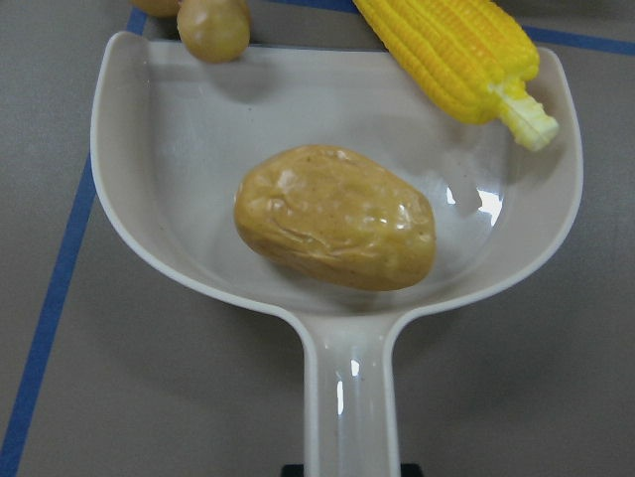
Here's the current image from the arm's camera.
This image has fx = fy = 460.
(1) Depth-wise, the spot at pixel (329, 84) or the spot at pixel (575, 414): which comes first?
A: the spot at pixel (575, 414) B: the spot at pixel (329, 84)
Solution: A
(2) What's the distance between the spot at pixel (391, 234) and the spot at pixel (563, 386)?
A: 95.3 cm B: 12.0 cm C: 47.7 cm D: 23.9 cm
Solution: B
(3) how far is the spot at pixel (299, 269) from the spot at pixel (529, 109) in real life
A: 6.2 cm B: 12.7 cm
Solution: B
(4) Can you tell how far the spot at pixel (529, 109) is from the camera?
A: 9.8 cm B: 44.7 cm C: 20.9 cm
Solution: C
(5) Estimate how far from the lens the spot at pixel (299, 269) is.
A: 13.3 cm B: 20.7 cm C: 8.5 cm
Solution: B
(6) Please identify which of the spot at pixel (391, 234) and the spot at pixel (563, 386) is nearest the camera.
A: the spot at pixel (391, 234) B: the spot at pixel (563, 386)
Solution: A
